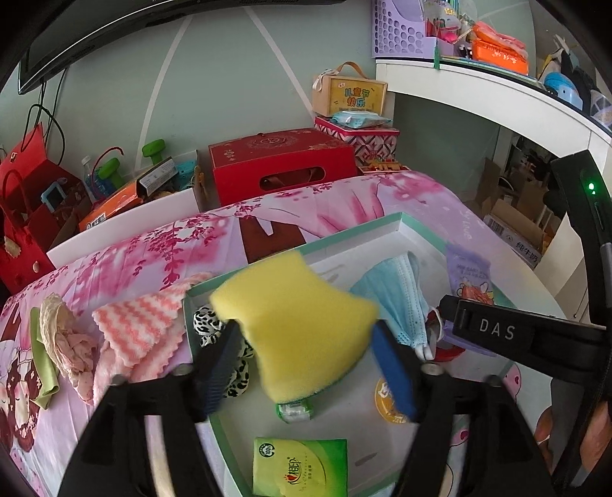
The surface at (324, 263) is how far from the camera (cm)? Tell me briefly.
The surface at (324, 263) sits about 27.9cm away.
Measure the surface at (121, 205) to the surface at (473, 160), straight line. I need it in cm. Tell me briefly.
I'd say 170.4cm.
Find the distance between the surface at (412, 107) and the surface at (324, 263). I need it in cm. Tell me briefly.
92.3cm
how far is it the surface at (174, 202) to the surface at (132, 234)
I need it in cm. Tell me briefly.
The distance is about 11.1cm.
